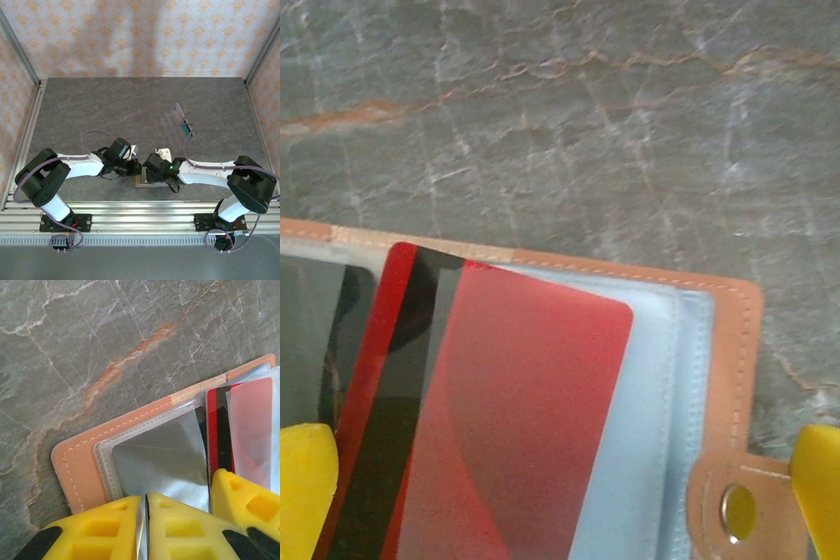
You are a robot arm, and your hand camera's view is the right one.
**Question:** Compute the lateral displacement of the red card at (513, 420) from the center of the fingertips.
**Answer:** left 11 millimetres

